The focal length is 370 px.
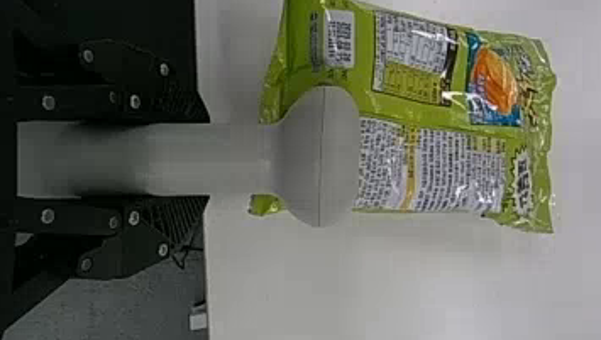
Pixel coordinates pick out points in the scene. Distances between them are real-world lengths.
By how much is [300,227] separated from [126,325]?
793 mm

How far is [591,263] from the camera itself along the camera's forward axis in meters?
0.335

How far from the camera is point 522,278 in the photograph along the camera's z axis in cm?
30.7

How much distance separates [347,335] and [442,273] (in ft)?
0.298

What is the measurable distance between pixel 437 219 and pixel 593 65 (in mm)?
283

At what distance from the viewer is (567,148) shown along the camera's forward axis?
351mm

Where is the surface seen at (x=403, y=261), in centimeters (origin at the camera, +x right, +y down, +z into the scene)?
(7.8, 6.9, 27.5)

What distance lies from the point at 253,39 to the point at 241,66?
0.024 meters

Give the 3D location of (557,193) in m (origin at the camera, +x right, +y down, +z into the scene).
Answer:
(0.247, 0.023, 0.336)

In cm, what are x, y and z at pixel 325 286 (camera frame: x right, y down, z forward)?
(1.8, 8.0, 25.4)

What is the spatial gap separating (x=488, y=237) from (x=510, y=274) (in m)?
0.038

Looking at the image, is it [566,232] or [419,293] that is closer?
[419,293]

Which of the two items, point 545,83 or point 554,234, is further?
point 554,234

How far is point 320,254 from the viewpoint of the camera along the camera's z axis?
257 mm

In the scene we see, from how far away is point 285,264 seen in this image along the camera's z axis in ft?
0.816

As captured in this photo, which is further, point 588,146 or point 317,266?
point 588,146

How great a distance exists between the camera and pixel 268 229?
0.817ft

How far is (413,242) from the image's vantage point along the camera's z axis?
28.0 cm

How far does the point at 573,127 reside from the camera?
35.8 centimetres

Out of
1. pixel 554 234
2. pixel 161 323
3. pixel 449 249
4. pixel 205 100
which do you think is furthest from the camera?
pixel 161 323

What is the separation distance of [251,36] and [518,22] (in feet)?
0.922

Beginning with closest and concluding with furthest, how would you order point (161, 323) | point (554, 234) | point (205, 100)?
point (205, 100), point (554, 234), point (161, 323)

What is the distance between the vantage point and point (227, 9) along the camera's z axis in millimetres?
266
